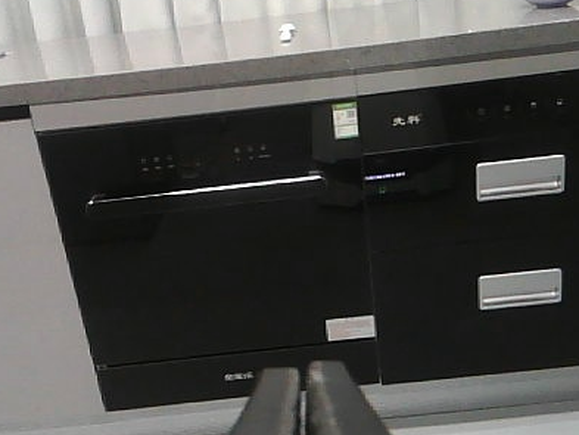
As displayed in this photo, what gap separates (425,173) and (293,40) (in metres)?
0.356

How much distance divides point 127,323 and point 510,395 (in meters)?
0.817

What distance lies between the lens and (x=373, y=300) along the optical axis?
1.457 metres

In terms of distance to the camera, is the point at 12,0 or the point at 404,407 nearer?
the point at 404,407

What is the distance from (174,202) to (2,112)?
336 mm

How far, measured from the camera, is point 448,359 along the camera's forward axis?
4.935 feet

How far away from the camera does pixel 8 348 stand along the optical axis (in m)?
1.492

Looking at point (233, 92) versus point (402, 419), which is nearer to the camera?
point (233, 92)

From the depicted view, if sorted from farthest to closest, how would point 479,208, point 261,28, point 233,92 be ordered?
point 261,28 > point 479,208 > point 233,92

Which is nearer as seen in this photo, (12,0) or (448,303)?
(448,303)

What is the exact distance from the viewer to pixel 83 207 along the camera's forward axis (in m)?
1.377

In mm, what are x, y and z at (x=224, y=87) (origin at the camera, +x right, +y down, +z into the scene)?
(-114, -227, 1287)

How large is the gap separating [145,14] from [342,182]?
80.8cm

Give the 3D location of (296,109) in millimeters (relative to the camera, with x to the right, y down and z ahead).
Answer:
(13, -193, 1312)

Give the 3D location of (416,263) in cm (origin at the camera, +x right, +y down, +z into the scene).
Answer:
(24.8, 9.0, 142.6)

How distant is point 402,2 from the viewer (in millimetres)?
1855

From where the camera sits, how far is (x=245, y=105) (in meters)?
1.302

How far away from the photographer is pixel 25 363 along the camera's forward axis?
1.504 m

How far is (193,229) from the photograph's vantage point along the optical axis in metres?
1.393

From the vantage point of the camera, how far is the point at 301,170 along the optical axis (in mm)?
1357

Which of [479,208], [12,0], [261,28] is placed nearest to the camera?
[479,208]

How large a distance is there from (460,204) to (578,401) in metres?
0.540

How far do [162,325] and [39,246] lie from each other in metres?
0.285
